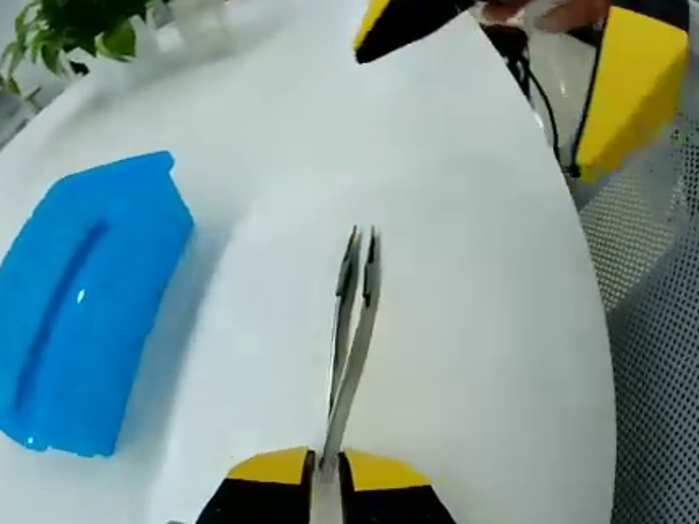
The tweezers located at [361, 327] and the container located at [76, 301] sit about 188 millimetres from each other.
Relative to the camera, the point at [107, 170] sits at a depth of 174 millimetres.
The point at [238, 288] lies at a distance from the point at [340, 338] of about 62 millimetres.
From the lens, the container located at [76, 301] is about 174 millimetres away.
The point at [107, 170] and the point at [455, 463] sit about 249 millimetres from each other.
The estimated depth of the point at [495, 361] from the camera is 137 millimetres.
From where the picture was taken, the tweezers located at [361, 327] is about 152 millimetres away.
